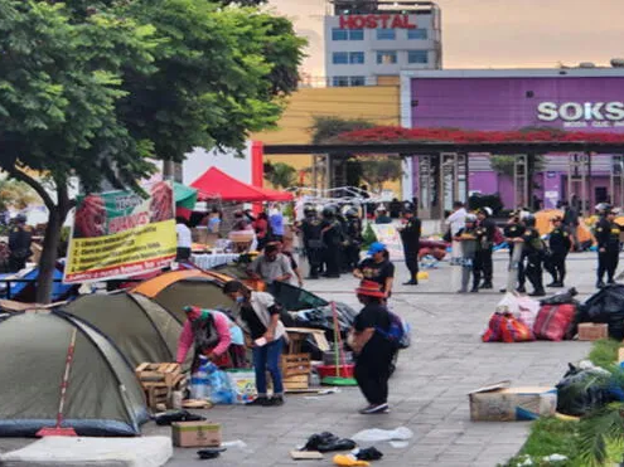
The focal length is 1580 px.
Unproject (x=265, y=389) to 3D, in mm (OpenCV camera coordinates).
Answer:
(-475, 1594, 16134)

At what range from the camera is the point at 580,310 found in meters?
22.1

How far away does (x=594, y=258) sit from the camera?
134 ft

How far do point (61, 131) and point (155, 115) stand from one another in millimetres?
3191

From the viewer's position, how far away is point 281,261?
2139 cm

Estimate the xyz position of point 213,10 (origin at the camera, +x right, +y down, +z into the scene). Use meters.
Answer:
(-1.42, -3.22, 22.83)

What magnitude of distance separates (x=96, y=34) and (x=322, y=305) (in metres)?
4.94

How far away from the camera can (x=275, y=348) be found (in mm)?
15957

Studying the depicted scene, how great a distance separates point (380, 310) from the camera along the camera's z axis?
15.4 meters

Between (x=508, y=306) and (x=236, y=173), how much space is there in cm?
2786

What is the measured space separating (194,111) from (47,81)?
382 cm

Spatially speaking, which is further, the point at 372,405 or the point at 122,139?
the point at 122,139

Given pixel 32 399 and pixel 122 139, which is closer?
pixel 32 399

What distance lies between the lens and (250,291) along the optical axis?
1635 centimetres

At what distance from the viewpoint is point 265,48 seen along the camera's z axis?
105ft

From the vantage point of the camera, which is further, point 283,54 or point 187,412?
point 283,54

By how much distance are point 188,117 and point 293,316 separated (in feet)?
11.0

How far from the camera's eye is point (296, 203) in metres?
54.4

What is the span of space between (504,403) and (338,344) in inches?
155

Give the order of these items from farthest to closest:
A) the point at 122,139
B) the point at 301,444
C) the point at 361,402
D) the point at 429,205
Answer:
the point at 429,205 → the point at 122,139 → the point at 361,402 → the point at 301,444

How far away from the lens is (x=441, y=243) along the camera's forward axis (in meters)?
39.7

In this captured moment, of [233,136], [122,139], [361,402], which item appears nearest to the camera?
[361,402]

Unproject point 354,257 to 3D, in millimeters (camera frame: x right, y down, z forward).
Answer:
(990, 554, 36624)
